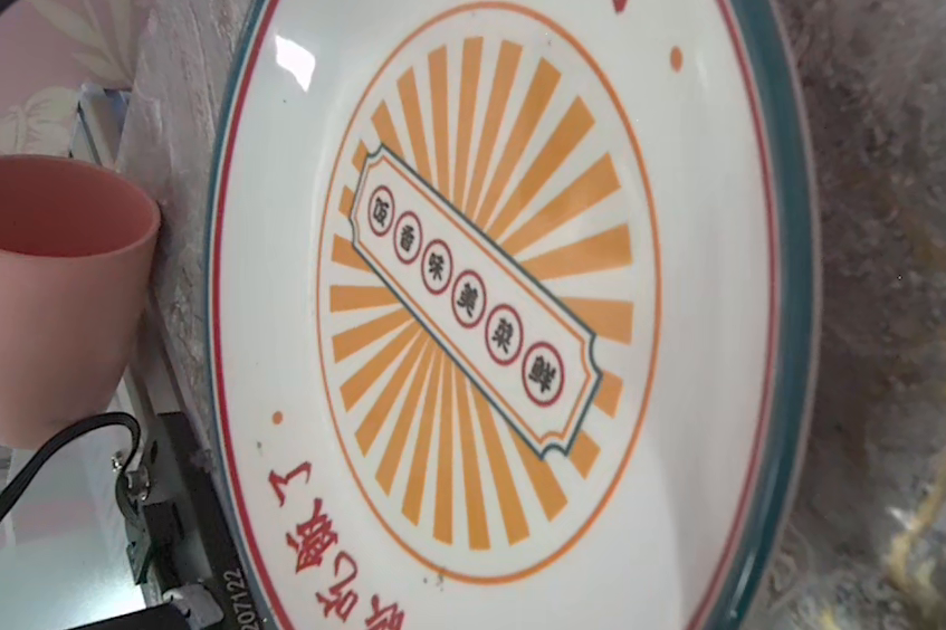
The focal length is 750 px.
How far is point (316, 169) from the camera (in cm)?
22.0
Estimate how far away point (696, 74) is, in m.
0.120
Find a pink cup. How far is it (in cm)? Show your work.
Position in the image: (37, 298)
Edges: (44, 155), (44, 442)
Size in the image = 442 − 155 = 287 px
Actual size ≈ 11.7 cm
Distance = focal length × actual size ÷ size in the image = 750 × 11.7 ÷ 287 = 30.6 cm
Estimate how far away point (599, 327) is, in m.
0.146
